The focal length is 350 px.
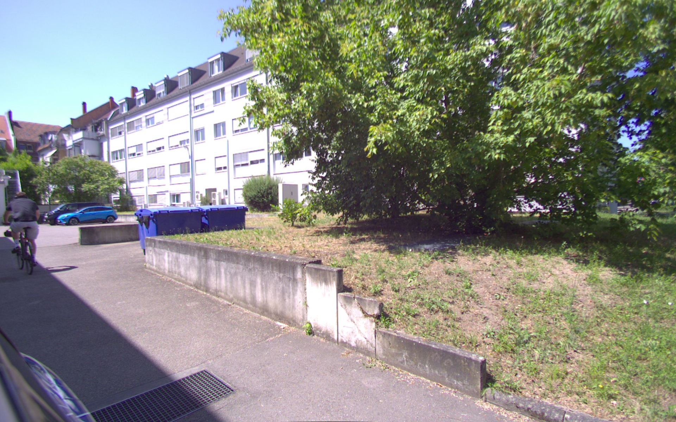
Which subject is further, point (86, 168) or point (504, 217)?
point (86, 168)

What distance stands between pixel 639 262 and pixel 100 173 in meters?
50.4

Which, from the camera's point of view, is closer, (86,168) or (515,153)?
(515,153)

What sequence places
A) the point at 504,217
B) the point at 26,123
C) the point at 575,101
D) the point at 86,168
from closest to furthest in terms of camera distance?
1. the point at 575,101
2. the point at 504,217
3. the point at 86,168
4. the point at 26,123

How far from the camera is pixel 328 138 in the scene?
7.27m

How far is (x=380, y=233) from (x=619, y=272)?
3671 mm

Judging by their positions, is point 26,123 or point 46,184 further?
point 26,123

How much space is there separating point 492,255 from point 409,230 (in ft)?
9.52

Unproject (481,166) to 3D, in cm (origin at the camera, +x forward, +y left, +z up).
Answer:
(520, -221, 62)

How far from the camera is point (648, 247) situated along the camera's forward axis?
4484mm

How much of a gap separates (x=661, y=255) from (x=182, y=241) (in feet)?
24.1

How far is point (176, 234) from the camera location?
8.19 metres

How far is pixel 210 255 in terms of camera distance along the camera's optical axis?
559 centimetres

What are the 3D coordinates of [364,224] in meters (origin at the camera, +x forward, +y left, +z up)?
(9.50, -0.86, -0.37)

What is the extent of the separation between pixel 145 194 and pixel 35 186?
47.1 feet

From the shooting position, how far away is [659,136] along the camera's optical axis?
587 cm

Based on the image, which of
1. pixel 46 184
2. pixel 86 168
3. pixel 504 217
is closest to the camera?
pixel 504 217

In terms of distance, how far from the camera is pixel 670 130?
5.75 meters

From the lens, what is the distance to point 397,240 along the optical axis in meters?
5.95

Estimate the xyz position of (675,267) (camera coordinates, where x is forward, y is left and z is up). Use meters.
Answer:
(4.18, -4.07, -0.67)

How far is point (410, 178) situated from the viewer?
6490 millimetres

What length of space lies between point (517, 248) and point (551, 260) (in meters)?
0.49

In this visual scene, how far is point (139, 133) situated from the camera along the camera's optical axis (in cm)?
4304
